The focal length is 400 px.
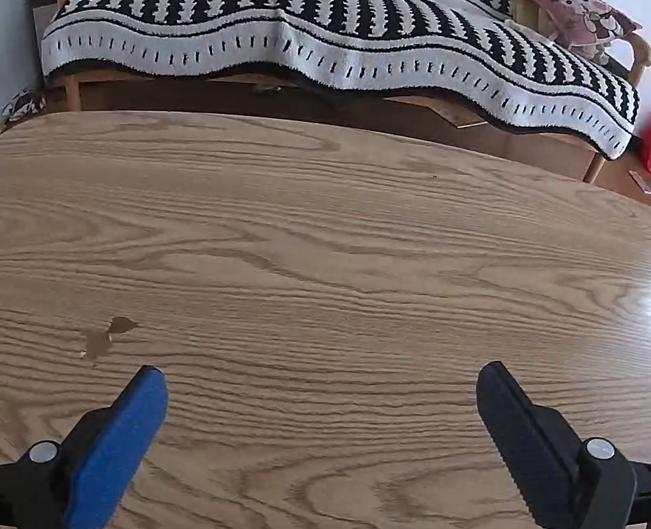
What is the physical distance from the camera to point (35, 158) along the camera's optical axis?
1.098ft

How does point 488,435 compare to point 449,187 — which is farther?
point 449,187

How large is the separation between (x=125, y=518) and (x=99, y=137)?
1.207 feet

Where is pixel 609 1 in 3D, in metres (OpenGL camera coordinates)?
(1.279, 1.161, -1.164)

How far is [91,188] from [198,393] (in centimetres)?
22.2

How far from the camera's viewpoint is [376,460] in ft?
0.685

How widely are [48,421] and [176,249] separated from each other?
15.7 cm

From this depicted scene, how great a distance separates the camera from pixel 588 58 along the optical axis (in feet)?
3.001

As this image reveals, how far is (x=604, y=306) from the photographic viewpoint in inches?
12.40

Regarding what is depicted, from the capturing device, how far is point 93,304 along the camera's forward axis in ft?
0.800

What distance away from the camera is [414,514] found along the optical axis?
0.619ft

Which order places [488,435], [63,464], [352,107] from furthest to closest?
[352,107], [488,435], [63,464]

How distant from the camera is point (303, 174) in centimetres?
36.6

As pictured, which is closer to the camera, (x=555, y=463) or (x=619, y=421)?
(x=555, y=463)

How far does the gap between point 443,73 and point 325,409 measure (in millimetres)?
838

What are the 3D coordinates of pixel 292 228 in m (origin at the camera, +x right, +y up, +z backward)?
(-0.026, 0.028, -0.318)

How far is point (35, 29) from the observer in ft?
3.476

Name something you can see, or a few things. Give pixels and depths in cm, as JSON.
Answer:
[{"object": "oval wooden table", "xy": [317, 251], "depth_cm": 30.5}, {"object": "black-and-white blanket", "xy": [336, 9], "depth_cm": 75.9}, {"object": "small stain", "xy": [105, 334], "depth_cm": 23.1}]
